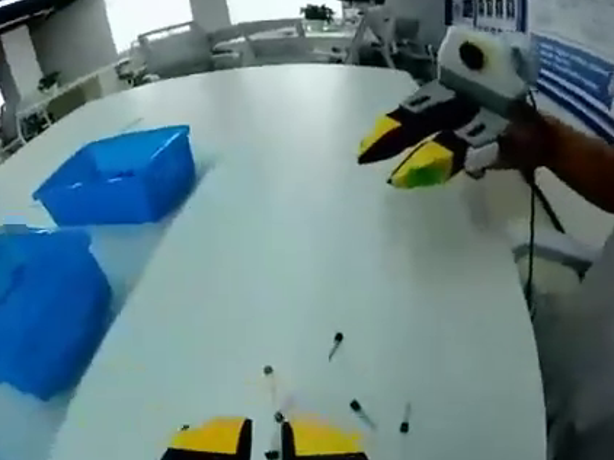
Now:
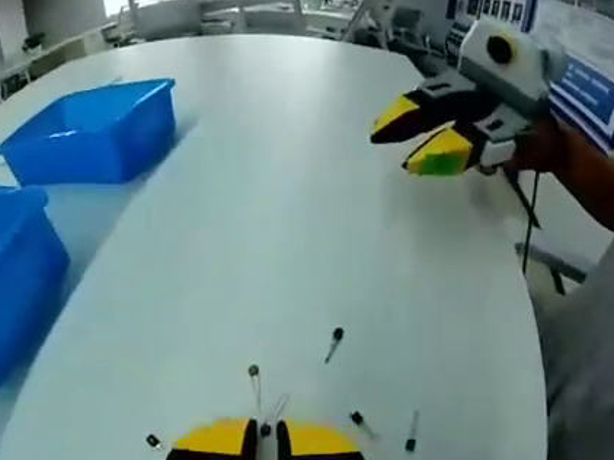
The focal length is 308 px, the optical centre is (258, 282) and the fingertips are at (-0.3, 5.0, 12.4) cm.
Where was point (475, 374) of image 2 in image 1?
[469, 368]
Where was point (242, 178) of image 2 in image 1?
[257, 210]
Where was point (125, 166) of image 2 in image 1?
[154, 208]
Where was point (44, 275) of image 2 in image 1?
[90, 304]
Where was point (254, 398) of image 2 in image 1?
[269, 393]
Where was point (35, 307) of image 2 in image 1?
[84, 331]
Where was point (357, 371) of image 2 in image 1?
[358, 367]
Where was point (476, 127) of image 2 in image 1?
[456, 135]
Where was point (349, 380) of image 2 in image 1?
[352, 374]
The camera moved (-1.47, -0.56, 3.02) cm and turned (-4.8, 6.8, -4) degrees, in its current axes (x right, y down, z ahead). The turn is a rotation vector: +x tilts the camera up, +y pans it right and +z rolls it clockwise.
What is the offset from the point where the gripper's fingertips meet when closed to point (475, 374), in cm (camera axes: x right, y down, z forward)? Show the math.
Match in image 1: (469, 368)
Lens distortion: too large to triangulate
Depth by eye ≈ 13.1 cm
Right of the camera ≈ 11.8 cm
Down from the camera ≈ 5.0 cm
From the fingertips = (right, down, depth) - fingertips = (11.8, 5.0, 13.1) - (-0.3, 5.0, 12.4) = (12.1, 0.0, 0.7) cm
Between the fingers? no
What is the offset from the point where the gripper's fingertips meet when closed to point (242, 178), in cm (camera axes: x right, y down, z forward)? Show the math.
Match in image 1: (257, 210)
Lens distortion: small
Corrected for the turn = (257, 210) rotated by (4.8, -6.8, 4) degrees = (226, 180)
Disparity in x = 226 - 242 = -16 px
Pixels from centre = 226 - 258 = -32 px
Depth = (focal length · move right - pixels from centre · move ahead) / disparity = (308 · (-1.47) - (-32) · 3.02) / (-16) = (-452.76 - (-96.64)) / (-16) = -356.12 / (-16) = 22.3 cm
Right of the camera ≈ -1.2 cm
Down from the camera ≈ -7.9 cm
From the fingertips = (right, down, depth) - fingertips = (-1.2, -7.9, 22.3) - (-0.3, 5.0, 12.4) = (-0.9, -12.9, 9.9) cm
Between the fingers? no
